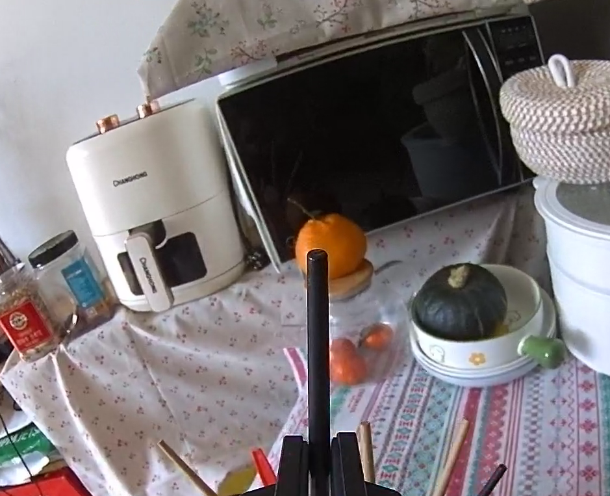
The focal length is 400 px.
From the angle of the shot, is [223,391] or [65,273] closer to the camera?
[65,273]

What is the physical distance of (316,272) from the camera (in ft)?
0.442

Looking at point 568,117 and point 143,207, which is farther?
point 143,207

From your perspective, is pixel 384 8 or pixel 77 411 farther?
pixel 77 411

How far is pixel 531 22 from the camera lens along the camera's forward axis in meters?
0.582

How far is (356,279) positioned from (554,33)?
20.18 inches

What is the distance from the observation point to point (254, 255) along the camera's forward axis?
78.3cm

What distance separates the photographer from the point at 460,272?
1.629 ft

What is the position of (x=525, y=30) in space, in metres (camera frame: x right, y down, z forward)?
(0.307, -0.322, 0.585)

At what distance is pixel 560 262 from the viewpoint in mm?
441

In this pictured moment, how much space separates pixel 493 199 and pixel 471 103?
6.42 inches

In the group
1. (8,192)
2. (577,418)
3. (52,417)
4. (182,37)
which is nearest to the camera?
(577,418)

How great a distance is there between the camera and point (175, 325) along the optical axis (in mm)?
732

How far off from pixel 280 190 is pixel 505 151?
0.333 metres

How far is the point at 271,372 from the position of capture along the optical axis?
2.582ft

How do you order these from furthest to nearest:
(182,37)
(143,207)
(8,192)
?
1. (8,192)
2. (143,207)
3. (182,37)

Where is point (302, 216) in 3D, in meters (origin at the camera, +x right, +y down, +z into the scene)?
(-0.004, -0.043, 0.652)

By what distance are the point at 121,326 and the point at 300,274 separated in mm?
300

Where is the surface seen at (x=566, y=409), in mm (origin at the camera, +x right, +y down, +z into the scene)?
(269, 158, 420)

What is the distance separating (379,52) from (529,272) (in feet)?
1.442

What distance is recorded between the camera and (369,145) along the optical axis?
0.633m

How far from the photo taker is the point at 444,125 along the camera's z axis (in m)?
0.638

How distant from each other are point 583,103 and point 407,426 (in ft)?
1.255
